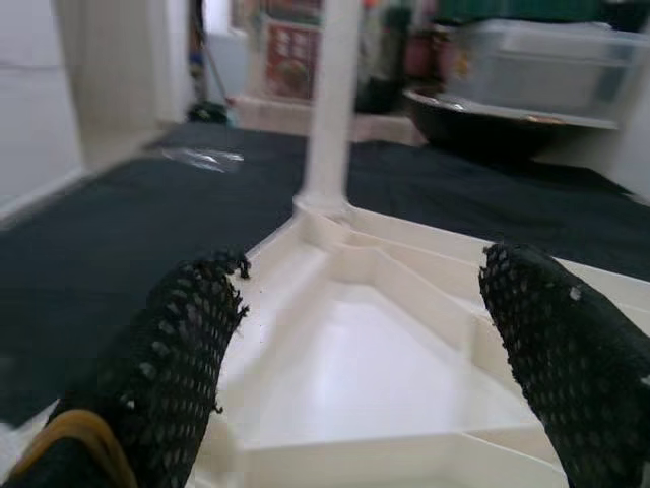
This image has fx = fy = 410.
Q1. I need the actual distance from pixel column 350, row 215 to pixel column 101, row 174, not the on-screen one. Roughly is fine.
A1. 35cm

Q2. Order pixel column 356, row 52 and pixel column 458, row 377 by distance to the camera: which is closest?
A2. pixel column 458, row 377

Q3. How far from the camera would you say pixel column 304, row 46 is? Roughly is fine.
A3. 112cm

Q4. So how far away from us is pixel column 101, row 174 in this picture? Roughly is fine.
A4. 54cm

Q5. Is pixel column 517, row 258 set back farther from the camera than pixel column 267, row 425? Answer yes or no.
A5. no

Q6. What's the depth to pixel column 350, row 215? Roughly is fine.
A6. 42cm

